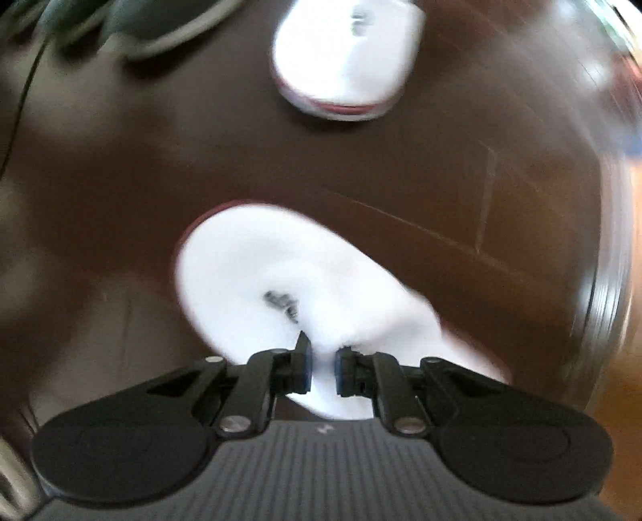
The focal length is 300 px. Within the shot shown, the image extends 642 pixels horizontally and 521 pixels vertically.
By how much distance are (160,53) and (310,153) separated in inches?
6.72

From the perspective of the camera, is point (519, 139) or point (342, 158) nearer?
point (342, 158)

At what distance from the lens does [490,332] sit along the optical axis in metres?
0.299

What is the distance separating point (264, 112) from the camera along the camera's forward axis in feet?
0.707

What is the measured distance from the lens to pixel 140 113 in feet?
0.614

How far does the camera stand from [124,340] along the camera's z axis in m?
0.199

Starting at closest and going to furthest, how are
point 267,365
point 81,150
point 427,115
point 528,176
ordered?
point 267,365 → point 81,150 → point 427,115 → point 528,176

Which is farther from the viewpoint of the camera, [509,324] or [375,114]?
[509,324]

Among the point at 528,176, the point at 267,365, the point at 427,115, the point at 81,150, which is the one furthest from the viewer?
the point at 528,176

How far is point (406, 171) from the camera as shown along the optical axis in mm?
253

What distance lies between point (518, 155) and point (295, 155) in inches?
11.24

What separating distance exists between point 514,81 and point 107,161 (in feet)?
1.635

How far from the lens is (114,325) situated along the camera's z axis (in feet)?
0.643

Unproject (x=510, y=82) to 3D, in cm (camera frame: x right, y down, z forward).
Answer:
(26.9, -25.9, 29.2)

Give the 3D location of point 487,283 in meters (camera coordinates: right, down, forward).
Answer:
(0.185, 0.019, 0.291)

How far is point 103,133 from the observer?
0.179 metres

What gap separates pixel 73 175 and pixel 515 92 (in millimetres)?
523

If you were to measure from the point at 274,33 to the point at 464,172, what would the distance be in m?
0.233

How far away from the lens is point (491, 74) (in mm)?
281

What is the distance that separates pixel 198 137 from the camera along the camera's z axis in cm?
20.3

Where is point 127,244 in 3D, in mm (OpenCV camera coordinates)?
(-150, -17, 196)

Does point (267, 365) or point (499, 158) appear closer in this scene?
point (267, 365)

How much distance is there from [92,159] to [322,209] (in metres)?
0.201
